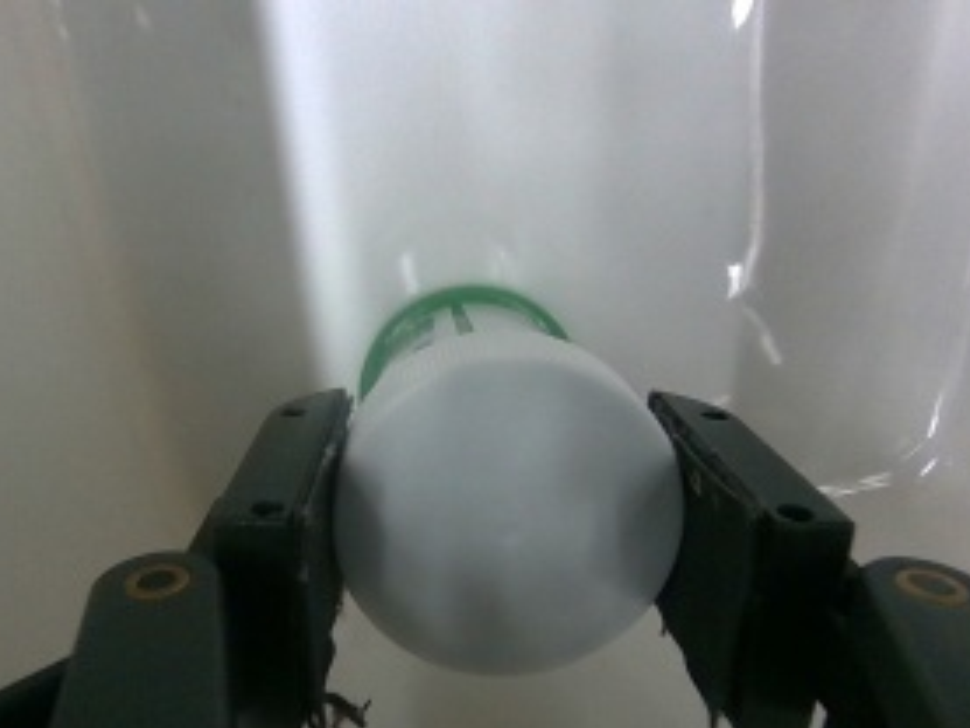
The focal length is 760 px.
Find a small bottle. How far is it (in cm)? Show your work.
Pixel: (502, 516)
Endpoints: (344, 454), (681, 516)
Size in pixels = √((681 - 344)² + (516 - 454)²) = 343 px
True size ≈ 4.0 cm
Distance from the camera = focal length · true size / size in pixels = 760 · 4.0 / 343 = 8.9 cm
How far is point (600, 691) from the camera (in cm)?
16.7
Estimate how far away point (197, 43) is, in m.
0.116
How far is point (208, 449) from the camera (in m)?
0.147
